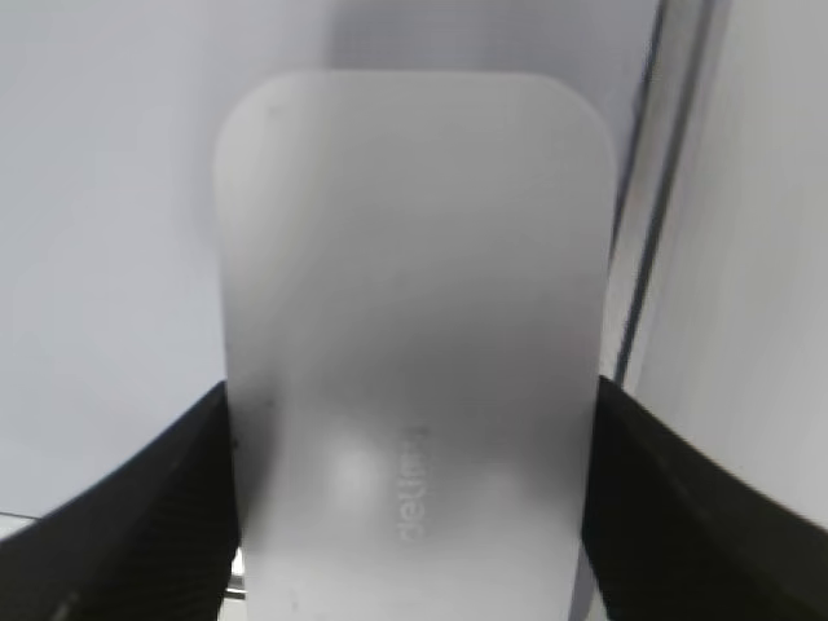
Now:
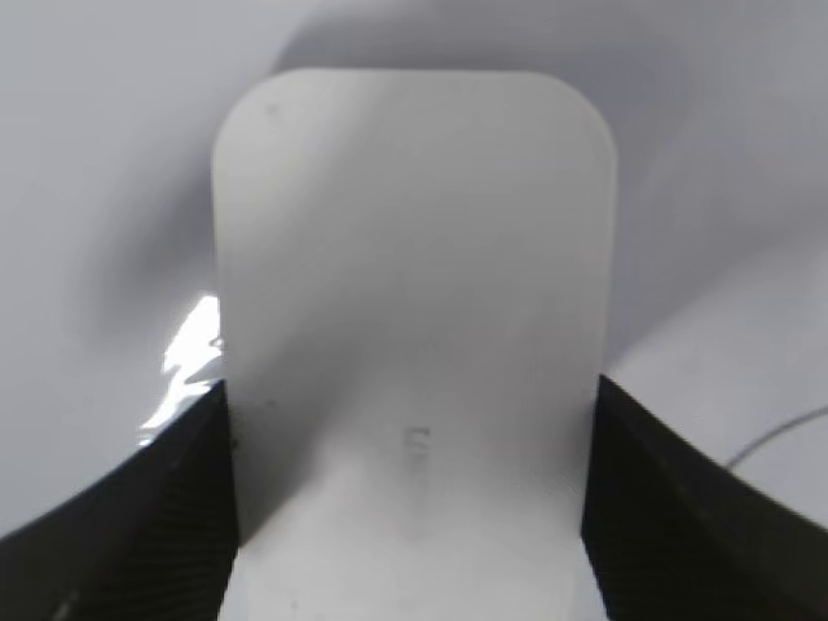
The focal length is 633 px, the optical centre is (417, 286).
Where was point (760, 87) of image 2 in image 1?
out of view
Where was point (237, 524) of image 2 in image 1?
on the gripper
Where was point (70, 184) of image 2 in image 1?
out of view
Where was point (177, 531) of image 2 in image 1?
on the gripper
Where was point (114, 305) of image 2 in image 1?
out of view
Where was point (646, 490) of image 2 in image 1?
on the gripper
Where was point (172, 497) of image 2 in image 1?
on the gripper
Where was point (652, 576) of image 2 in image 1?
on the gripper
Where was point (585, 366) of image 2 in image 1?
moved
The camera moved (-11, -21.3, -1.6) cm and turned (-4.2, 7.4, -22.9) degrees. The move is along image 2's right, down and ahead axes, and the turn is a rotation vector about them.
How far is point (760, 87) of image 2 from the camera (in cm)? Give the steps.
In image 1: out of view, so can't triangulate
Estimated depth ≈ 12.4 cm
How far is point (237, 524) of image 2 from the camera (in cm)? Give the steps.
In image 1: it moves with the camera, so can't triangulate
Estimated depth ≈ 10.8 cm
